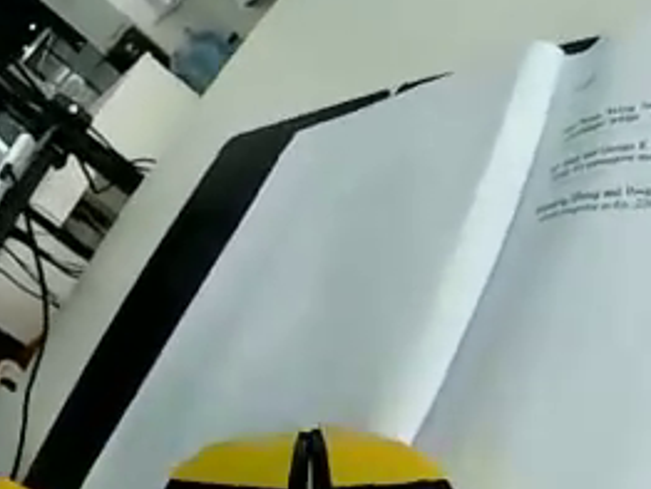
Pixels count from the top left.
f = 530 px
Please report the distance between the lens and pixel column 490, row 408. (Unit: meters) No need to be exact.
0.11
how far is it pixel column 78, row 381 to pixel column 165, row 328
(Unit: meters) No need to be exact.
0.11
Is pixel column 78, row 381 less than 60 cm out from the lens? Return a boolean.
True
